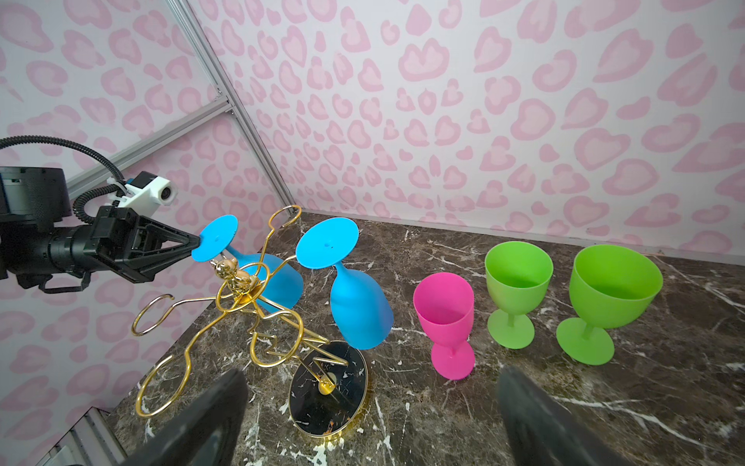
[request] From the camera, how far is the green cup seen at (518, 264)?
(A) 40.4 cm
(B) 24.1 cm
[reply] (A)
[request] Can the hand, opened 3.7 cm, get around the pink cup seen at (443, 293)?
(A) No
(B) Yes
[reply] (A)
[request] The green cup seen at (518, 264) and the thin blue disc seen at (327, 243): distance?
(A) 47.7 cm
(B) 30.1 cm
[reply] (B)
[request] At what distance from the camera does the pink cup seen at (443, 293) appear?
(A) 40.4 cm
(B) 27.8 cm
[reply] (A)
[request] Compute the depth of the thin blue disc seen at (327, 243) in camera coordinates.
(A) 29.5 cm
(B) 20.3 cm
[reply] (A)
